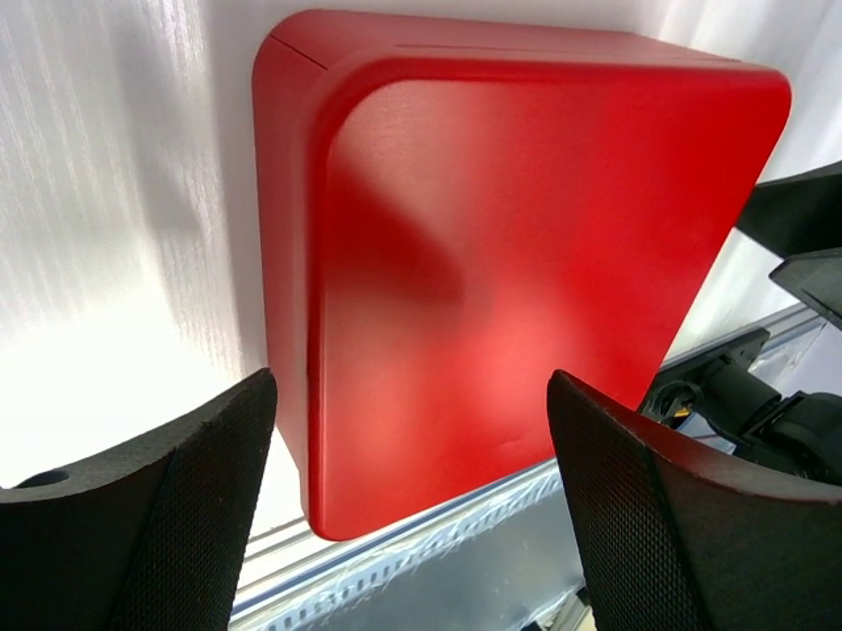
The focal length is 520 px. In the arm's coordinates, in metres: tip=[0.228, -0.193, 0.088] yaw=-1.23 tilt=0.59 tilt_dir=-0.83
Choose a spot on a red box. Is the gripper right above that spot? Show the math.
Red box: pixel (501, 204)
Where the gripper would land: (390, 357)
Gap right in the picture ≈ 0.036 m
Gap up in the picture ≈ 0.044 m
Picture right, in the arm's axes = (cos(yaw), sin(yaw)) = (cos(-1.23), sin(-1.23)) = (0.334, -0.942)
Picture up, in the arm's axes = (-sin(yaw), cos(yaw)) = (0.942, 0.334)
Move = gap right × picture right + gap up × picture up = 0.036 × (0.334, -0.942) + 0.044 × (0.942, 0.334) = (0.053, -0.019) m
Target = tip + move = (0.228, -0.193) + (0.053, -0.019) = (0.281, -0.212) m
Distance to move = √(0.053² + (-0.019)²) = 0.056 m
Lined up (within 0.02 m)? 0.056 ≥ 0.02, so no
